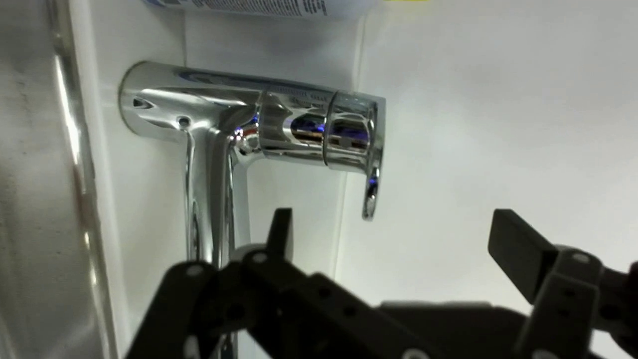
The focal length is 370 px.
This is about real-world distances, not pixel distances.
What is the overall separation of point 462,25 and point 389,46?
0.06 meters

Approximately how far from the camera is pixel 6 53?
243mm

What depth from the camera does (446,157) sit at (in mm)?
325

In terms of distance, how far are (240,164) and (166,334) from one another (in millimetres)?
185

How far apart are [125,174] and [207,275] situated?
225 mm

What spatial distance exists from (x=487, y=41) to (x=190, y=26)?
25.1 centimetres

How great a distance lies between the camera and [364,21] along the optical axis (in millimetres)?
297

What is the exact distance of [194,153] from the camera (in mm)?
254

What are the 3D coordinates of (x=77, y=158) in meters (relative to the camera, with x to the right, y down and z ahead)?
(-0.182, -0.017, 0.271)

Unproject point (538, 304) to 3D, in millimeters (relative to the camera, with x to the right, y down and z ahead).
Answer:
(52, 30, 88)

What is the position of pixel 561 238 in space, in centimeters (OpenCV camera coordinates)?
(21.0, 5.0, 32.2)

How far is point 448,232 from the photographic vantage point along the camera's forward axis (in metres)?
0.35

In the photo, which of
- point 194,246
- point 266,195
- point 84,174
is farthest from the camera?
point 266,195

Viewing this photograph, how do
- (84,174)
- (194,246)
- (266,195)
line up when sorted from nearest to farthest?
1. (194,246)
2. (84,174)
3. (266,195)

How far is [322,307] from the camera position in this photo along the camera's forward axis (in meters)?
0.09

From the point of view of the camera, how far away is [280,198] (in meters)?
0.35

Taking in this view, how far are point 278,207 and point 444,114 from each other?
175 millimetres

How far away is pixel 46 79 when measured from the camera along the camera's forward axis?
251mm

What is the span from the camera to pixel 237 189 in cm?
25.1

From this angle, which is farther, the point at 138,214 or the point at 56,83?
the point at 138,214

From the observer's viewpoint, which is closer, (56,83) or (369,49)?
(56,83)

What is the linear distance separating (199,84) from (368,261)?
0.766 ft
